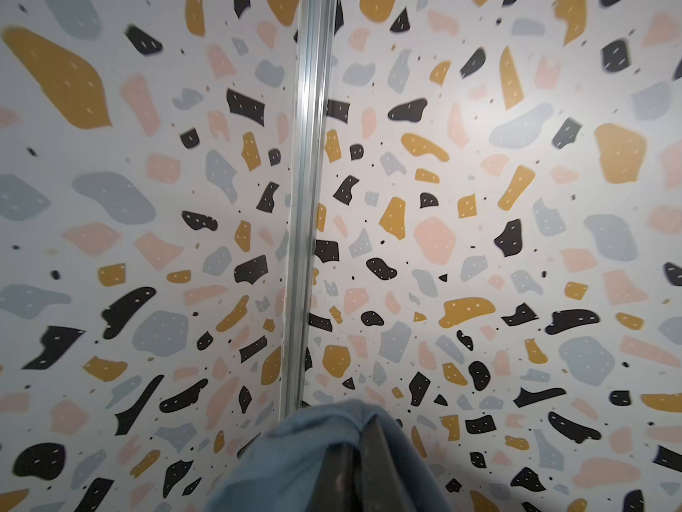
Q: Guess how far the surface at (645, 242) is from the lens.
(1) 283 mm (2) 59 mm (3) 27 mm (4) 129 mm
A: 1
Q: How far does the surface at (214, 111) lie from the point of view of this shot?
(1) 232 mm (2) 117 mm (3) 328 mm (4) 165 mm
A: 3
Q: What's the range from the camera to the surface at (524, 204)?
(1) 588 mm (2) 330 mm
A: 2
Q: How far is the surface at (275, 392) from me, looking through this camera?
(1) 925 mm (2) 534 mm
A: 2
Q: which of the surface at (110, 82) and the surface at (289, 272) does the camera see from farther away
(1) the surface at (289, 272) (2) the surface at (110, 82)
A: 1
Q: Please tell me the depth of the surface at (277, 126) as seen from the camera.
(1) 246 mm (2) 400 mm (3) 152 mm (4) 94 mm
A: 2
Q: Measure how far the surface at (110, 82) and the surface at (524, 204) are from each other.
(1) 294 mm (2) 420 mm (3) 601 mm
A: 2
